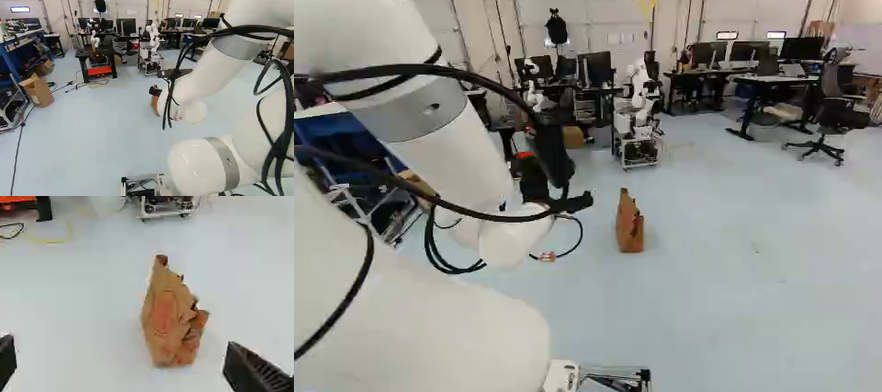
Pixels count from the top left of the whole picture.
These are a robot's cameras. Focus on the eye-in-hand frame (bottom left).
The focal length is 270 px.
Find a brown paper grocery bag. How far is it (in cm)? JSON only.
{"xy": [171, 318], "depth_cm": 110.3}
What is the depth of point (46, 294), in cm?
149.5
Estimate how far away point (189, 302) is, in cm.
101.6
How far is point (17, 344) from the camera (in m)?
1.242
